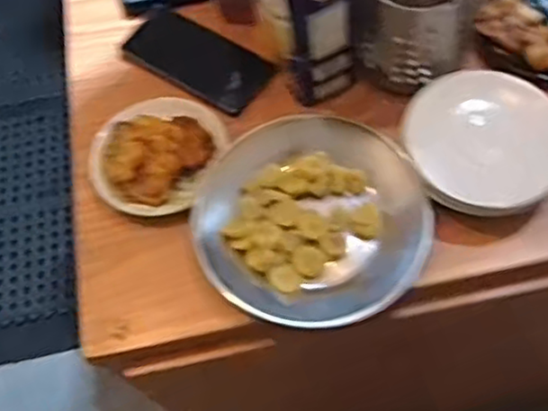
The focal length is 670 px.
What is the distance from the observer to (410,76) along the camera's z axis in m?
0.669

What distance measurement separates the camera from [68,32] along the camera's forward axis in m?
0.781

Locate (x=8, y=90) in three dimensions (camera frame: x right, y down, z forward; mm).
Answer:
(-794, -348, 2078)

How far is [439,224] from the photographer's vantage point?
61.7 cm

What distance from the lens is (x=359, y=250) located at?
2.074ft

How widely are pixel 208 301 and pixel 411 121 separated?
25.6cm

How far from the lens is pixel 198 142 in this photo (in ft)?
2.168

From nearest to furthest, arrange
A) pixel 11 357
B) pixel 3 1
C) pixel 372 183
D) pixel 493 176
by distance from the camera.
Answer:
pixel 493 176 → pixel 372 183 → pixel 11 357 → pixel 3 1

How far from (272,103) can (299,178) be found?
0.127 m

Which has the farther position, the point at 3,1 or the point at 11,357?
the point at 3,1

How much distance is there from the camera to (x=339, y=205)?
0.639m

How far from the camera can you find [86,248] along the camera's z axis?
2.127 feet

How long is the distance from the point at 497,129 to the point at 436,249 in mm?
123

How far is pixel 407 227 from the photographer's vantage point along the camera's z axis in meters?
0.633

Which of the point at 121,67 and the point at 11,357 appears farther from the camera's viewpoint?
the point at 11,357

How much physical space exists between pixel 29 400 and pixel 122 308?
1.165 m

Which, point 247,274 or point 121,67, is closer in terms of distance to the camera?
point 247,274

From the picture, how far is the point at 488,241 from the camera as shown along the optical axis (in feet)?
2.015

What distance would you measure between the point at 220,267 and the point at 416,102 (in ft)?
0.784

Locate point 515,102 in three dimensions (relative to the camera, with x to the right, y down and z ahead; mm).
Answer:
(217, -93, 582)

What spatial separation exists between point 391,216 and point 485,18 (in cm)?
25.3

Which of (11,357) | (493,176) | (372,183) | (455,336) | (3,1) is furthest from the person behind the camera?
(3,1)

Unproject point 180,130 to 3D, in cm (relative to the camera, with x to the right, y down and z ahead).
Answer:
(-8.9, -7.2, 65.0)
